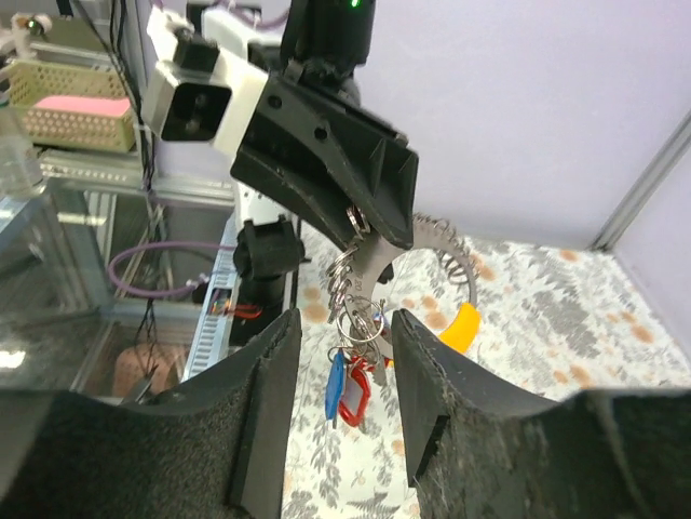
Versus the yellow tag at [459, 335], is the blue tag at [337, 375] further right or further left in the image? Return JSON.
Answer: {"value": "left"}
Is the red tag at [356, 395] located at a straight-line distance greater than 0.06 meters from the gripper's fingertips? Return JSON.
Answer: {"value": true}
